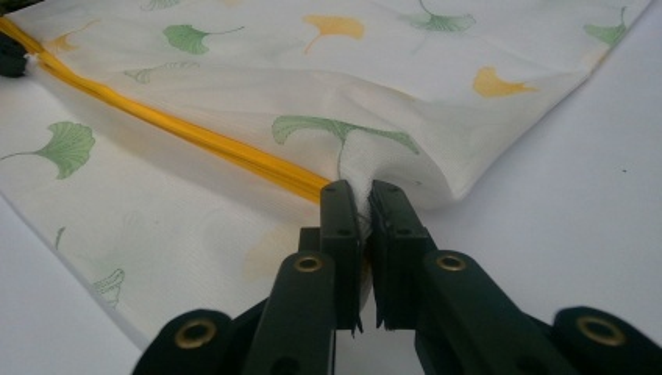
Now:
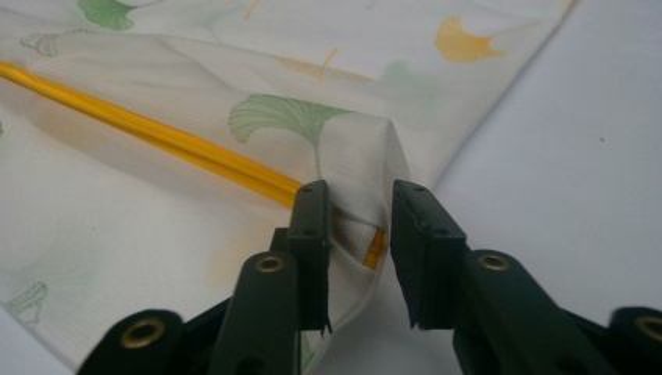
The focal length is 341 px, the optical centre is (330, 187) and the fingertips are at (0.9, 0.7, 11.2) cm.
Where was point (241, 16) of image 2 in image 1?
[301, 51]
